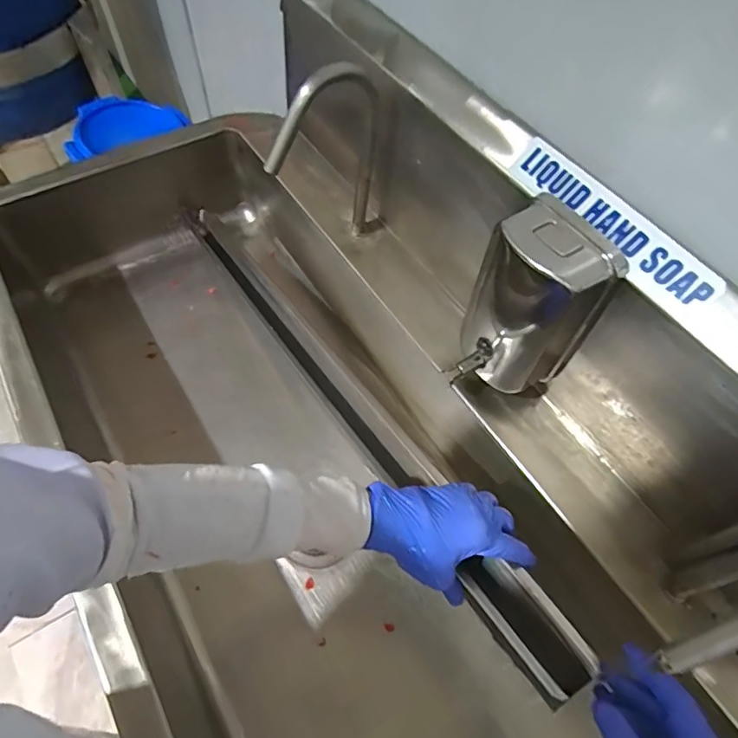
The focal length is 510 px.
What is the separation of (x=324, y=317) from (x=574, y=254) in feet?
2.11

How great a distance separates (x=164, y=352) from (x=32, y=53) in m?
1.04

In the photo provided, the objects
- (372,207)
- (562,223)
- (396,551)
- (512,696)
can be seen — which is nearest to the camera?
(396,551)

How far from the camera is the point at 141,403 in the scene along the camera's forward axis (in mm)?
831

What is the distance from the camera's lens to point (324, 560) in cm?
70.7

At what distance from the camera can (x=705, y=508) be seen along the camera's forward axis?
1.668 ft

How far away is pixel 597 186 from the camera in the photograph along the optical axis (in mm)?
479

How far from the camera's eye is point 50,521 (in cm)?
28.5

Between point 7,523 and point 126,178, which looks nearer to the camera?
point 7,523

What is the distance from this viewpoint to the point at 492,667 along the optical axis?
897 mm

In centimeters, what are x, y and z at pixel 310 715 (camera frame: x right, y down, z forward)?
(-10.6, 62.9, 92.0)

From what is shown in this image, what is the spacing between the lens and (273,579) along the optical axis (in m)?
0.98

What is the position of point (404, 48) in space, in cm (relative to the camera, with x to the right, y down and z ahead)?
(4.2, -38.2, 60.2)

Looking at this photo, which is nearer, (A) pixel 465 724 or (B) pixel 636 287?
(B) pixel 636 287

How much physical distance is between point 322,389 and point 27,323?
0.55 m

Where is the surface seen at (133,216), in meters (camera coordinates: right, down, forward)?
(-0.428, -0.278, 0.920)

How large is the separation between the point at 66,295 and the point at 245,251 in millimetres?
338

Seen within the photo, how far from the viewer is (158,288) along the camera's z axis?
94.3cm

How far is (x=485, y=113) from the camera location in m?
0.54

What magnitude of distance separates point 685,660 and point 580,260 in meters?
0.32

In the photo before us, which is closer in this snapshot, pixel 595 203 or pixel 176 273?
pixel 595 203

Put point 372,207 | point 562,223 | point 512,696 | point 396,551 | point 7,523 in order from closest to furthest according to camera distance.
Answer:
point 7,523, point 396,551, point 562,223, point 372,207, point 512,696

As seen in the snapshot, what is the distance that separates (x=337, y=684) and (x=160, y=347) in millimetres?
694
